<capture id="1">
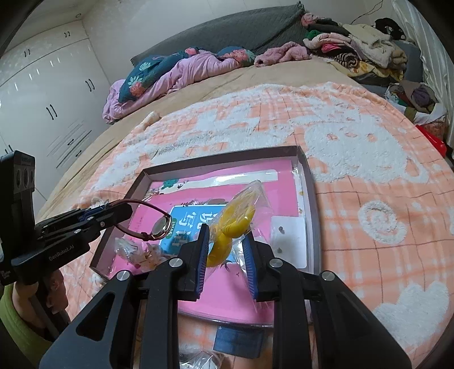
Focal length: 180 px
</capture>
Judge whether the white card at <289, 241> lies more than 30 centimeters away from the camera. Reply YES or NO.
NO
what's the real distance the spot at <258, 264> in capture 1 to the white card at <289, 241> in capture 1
The spot at <258, 264> in capture 1 and the white card at <289, 241> in capture 1 sit about 10.6 centimeters from each other.
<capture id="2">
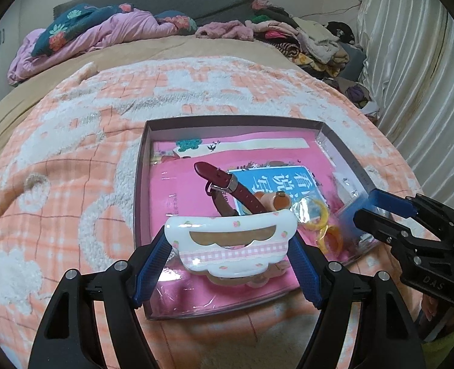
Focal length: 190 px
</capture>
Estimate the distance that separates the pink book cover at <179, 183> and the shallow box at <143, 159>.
The distance of the pink book cover at <179, 183> from the shallow box at <143, 159> is about 5.1 centimeters.
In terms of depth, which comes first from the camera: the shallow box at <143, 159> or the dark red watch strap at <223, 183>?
Of the shallow box at <143, 159> and the dark red watch strap at <223, 183>, nearest the camera position is the dark red watch strap.
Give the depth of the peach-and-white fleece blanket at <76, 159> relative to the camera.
The peach-and-white fleece blanket at <76, 159> is at a depth of 18.6 centimeters.
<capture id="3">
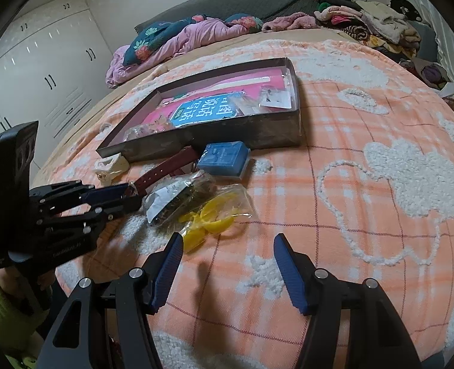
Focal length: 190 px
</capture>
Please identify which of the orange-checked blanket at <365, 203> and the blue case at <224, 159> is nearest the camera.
Of the orange-checked blanket at <365, 203> and the blue case at <224, 159>, the shallower in depth is the orange-checked blanket.
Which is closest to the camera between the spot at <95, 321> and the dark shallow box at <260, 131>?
Comparing how far the spot at <95, 321> and the dark shallow box at <260, 131> are from the camera, the nearer is the spot at <95, 321>.
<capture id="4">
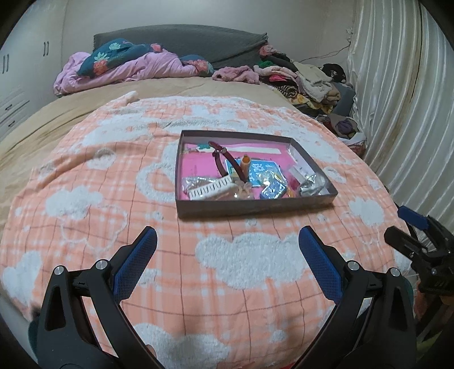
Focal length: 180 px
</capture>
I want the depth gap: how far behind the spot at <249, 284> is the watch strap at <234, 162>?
The distance from the camera to the watch strap at <234, 162> exceeds that to the spot at <249, 284> by 9.6 centimeters.
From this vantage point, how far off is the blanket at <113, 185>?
The camera depth at the blanket at <113, 185> is 27.8 centimeters.
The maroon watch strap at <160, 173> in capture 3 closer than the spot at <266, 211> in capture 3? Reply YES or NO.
NO
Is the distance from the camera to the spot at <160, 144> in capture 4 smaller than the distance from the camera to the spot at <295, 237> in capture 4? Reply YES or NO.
NO
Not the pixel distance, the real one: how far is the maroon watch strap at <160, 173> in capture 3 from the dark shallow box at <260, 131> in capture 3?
The maroon watch strap at <160, 173> in capture 3 and the dark shallow box at <260, 131> in capture 3 sit about 10.4 centimeters from each other.
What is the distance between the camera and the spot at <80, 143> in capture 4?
The spot at <80, 143> in capture 4 lies at roughly 36.1 centimeters from the camera.
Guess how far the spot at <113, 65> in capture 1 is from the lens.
The depth of the spot at <113, 65> in capture 1 is 178.7 centimeters.
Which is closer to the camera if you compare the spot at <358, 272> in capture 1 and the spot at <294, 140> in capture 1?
From the camera's viewpoint, the closer of the spot at <358, 272> in capture 1 and the spot at <294, 140> in capture 1 is the spot at <358, 272> in capture 1.
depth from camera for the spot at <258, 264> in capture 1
As far as I can tell, the spot at <258, 264> in capture 1 is 7.5 centimeters from the camera.
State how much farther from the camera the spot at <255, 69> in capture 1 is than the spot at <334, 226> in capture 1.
Along the optical axis, the spot at <255, 69> in capture 1 lies beyond the spot at <334, 226> in capture 1 by 81.3 centimeters.
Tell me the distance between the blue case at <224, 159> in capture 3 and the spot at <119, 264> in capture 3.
A string stretched from the blue case at <224, 159> in capture 3 to the spot at <119, 264> in capture 3 would measure 14.9 centimeters.
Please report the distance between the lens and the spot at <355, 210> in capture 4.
The spot at <355, 210> in capture 4 has a depth from the camera of 32.2 centimeters.
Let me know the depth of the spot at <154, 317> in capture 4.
From where the picture was taken, the spot at <154, 317> in capture 4 is about 14.5 centimeters away.
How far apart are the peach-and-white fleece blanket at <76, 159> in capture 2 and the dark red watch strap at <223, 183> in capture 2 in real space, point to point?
The dark red watch strap at <223, 183> in capture 2 lies at a distance from the peach-and-white fleece blanket at <76, 159> in capture 2 of about 20.7 centimeters.
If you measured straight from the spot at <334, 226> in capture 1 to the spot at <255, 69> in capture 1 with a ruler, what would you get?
A string stretched from the spot at <334, 226> in capture 1 to the spot at <255, 69> in capture 1 would measure 117.8 centimeters.
